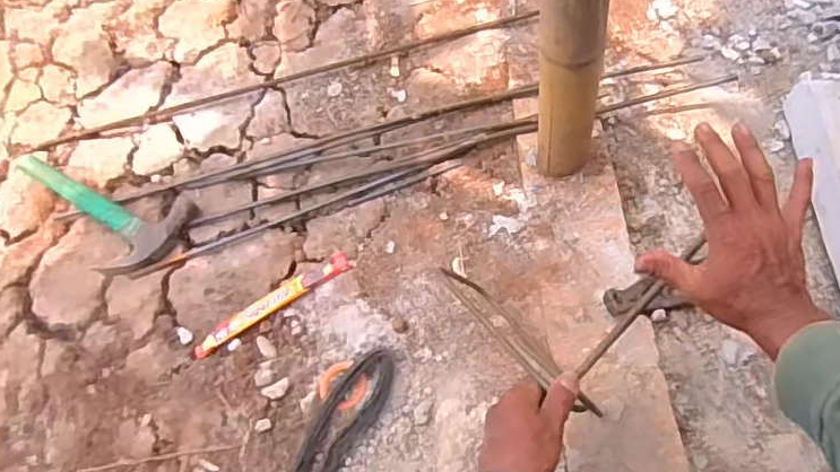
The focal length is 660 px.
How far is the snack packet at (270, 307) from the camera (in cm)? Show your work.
Endpoints: (193, 350), (346, 257)
Physical span ≈ 23.1 cm
Apparent span = sqrt((346 - 193)^2 + (350 - 257)^2) = 179 px
Depth = focal length * physical span / apparent span = 660 * 23.1 / 179 = 85.2 cm
